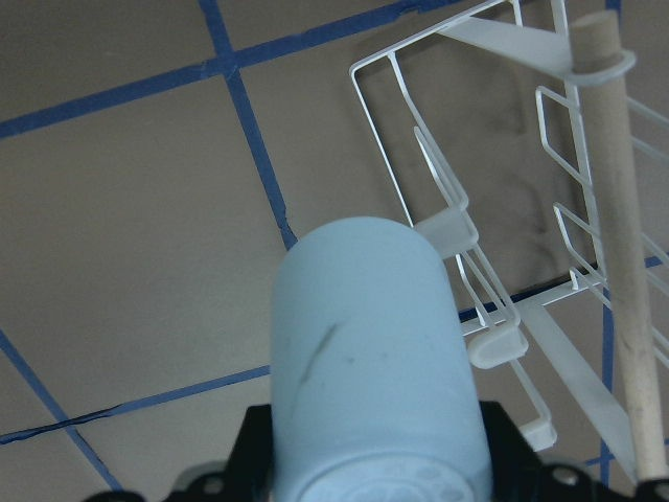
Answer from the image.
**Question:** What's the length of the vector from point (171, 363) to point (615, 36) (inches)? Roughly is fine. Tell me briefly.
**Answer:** Straight line: 15 inches.

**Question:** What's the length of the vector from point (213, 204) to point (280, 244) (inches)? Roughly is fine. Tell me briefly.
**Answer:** Straight line: 2 inches.

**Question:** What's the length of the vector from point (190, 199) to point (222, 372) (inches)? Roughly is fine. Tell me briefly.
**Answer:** Straight line: 6 inches.

